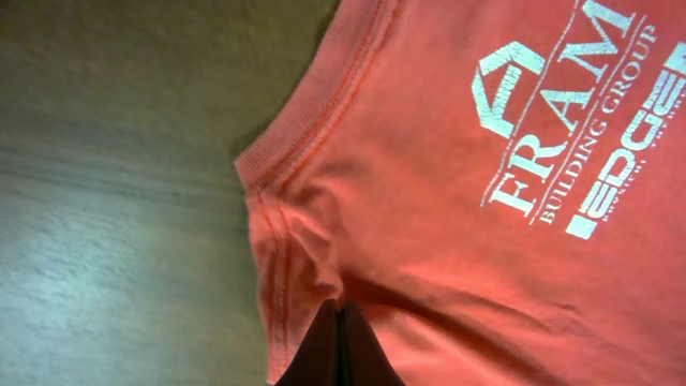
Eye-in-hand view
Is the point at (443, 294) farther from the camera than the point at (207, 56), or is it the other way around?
the point at (443, 294)
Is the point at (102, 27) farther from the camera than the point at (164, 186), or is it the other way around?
the point at (164, 186)
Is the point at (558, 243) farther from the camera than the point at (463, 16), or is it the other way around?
the point at (558, 243)
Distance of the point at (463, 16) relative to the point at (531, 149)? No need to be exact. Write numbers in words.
seven centimetres
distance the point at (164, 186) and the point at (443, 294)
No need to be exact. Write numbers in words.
sixteen centimetres
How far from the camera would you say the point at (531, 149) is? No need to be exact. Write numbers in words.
seventeen centimetres
